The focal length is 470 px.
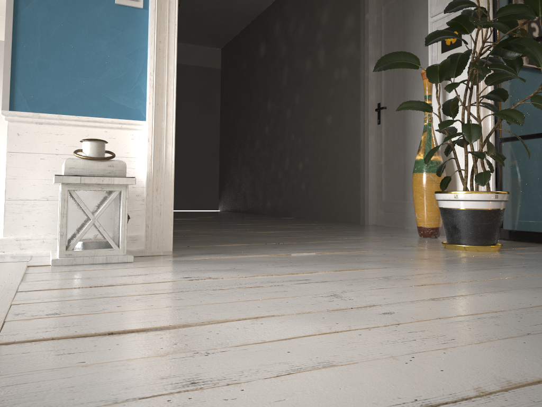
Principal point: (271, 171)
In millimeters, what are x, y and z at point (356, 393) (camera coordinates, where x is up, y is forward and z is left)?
(-288, 609, -111)

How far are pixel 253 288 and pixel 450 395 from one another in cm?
76

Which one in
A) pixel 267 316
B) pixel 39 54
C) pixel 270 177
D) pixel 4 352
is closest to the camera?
pixel 4 352

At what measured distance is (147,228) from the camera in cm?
210

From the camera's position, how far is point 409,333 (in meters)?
0.88

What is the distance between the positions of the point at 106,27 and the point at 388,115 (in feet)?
9.67

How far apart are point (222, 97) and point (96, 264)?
23.1 feet

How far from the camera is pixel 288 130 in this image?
6.04 metres

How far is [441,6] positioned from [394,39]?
106cm

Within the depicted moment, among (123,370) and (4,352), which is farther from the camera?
(4,352)

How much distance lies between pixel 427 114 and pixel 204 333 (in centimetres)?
259

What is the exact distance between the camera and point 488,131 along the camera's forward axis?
3040 millimetres

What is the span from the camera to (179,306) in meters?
1.09

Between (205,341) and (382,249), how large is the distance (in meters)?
1.66

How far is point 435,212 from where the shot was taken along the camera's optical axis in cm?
300

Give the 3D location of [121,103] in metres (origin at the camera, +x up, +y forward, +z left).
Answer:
(0.31, 2.13, 0.68)

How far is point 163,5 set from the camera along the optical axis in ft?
7.21

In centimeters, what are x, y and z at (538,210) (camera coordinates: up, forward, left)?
(-23, 277, -158)

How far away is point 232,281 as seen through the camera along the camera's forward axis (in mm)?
1410

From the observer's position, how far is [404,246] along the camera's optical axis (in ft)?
8.15

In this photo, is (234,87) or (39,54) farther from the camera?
(234,87)

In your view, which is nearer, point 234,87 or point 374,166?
point 374,166

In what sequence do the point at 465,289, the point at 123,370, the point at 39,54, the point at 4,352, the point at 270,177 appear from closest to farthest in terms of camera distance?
the point at 123,370
the point at 4,352
the point at 465,289
the point at 39,54
the point at 270,177
